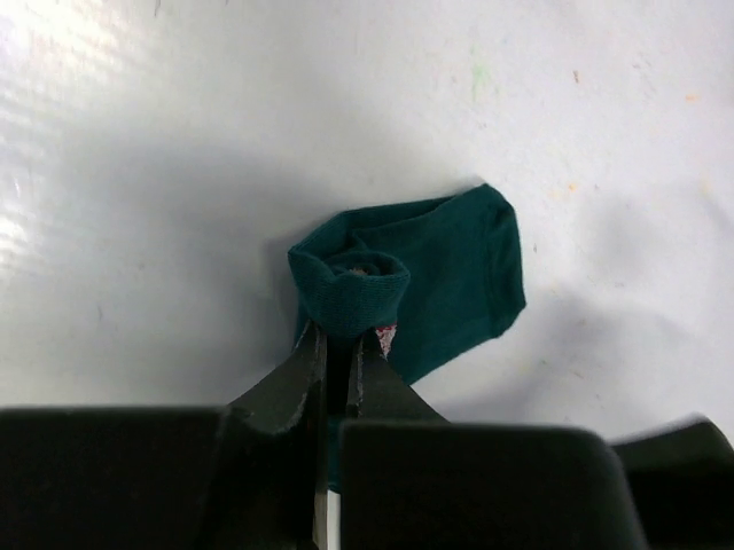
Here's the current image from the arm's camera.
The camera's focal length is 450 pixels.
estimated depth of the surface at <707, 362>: 0.409 meters
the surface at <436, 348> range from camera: 0.222 meters
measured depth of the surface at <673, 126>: 0.272 meters
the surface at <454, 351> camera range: 0.228 meters
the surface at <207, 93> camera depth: 0.143 meters
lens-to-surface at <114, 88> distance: 0.131 meters
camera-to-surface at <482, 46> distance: 0.188 meters
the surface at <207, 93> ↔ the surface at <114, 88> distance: 0.027 meters
